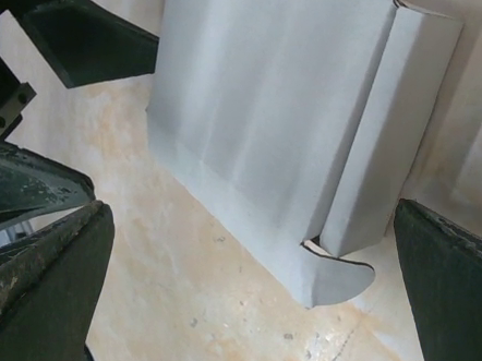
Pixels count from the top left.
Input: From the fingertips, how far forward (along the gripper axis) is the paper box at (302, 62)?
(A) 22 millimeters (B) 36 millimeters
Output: (B) 36 millimeters
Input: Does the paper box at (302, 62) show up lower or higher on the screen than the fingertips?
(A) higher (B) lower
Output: (A) higher
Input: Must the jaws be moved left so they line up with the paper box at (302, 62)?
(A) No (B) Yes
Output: (A) No
